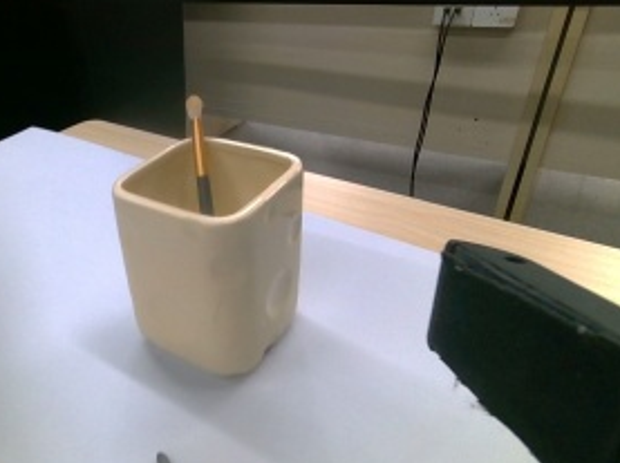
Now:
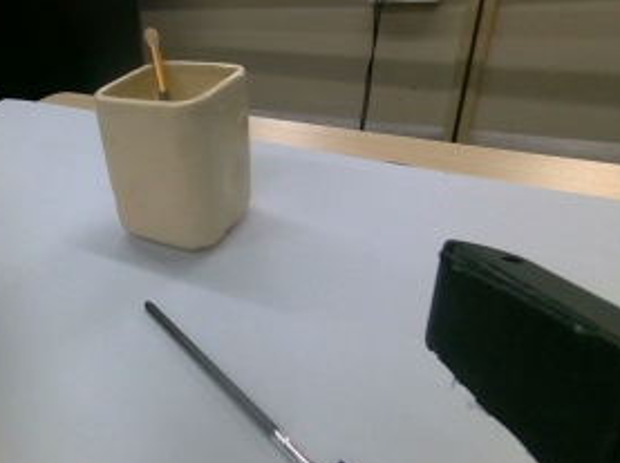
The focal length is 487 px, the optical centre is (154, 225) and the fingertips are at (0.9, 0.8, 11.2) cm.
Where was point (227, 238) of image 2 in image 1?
[265, 360]
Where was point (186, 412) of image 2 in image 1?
out of view
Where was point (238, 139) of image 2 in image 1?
[287, 252]
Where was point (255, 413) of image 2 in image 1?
out of view
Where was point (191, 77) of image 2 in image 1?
[236, 161]
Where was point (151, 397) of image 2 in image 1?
out of view
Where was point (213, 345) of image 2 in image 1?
out of view
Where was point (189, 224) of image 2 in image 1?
[218, 349]
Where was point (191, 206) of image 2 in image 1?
[222, 330]
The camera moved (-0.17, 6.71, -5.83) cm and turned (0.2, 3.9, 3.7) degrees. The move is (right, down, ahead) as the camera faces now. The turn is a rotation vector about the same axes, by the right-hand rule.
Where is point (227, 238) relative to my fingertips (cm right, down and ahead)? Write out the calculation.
Match in image 1: (265, 360)
Lens distortion: small
With the camera's turn undone = (265, 360) rotated by (-0.2, -3.9, -3.7) degrees = (239, 354)
Parallax in y = 354 - 238 = 116 px
Pixels from centre = 354 - 225 = 129 px
Depth = (focal length · move down - pixels from centre · move ahead) / parallax = (487 · 6.71 - 129 · (-5.83)) / 116 = (3267.77 - (-752.07)) / 116 = 4019.84 / 116 = 34.7 cm
Right of the camera = (x - centre x) · depth / focal length = (227 - 154) · 34.7 / 487 = 5.2 cm
Down from the camera = (y - centre y) · depth / focal length = (238 - 225) · 34.7 / 487 = 0.9 cm
From the fingertips = (right, down, depth) - fingertips = (5.2, 0.9, 34.7) - (0.9, 0.8, 11.2) = (4.3, 0.1, 23.5) cm
Between the fingers? no
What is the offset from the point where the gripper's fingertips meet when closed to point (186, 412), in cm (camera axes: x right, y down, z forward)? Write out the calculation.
Match in image 1: out of view, so can't triangulate
Depth ≈ 23.3 cm
Right of the camera = (x - centre x) · depth / focal length = (186 - 154) · 23.3 / 487 = 1.5 cm
Down from the camera = (y - centre y) · depth / focal length = (412 - 225) · 23.3 / 487 = 8.9 cm
From the fingertips = (right, down, depth) - fingertips = (1.5, 8.9, 23.3) - (0.9, 0.8, 11.2) = (0.6, 8.1, 12.1) cm
Between the fingers? no
